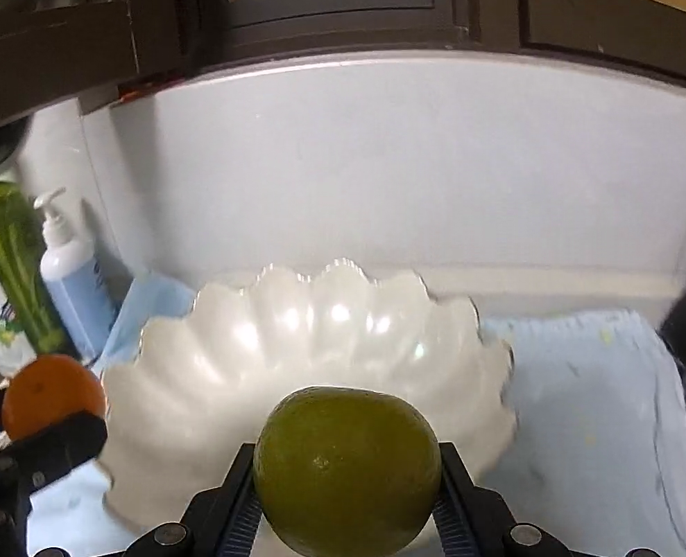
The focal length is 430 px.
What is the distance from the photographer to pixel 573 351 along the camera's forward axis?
327 mm

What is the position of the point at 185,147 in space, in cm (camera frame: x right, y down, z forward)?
(-13.8, -12.0, 35.0)

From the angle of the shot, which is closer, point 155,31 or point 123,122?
point 155,31

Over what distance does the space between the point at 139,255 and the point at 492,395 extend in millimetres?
361

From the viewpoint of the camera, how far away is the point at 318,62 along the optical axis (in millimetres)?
309

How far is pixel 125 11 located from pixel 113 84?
66mm

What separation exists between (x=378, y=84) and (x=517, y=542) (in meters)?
0.318

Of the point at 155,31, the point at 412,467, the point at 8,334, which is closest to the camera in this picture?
the point at 412,467

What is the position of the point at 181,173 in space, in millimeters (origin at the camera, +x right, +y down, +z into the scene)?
(-146, -99, 364)

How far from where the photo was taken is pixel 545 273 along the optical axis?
37.2 centimetres

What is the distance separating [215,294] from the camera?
14.28 inches

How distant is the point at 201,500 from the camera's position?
0.085 meters

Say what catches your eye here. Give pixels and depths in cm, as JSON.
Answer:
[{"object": "green citrus fruit", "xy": [348, 474], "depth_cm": 8.3}, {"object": "orange", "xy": [53, 395], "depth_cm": 12.6}, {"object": "light blue cloth", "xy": [584, 436], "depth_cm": 26.1}]

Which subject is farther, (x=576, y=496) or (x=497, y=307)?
(x=497, y=307)

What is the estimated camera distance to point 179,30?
343mm

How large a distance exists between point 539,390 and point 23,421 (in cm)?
33.3

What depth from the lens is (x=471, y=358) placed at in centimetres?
28.4

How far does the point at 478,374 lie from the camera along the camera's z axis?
26.9 cm
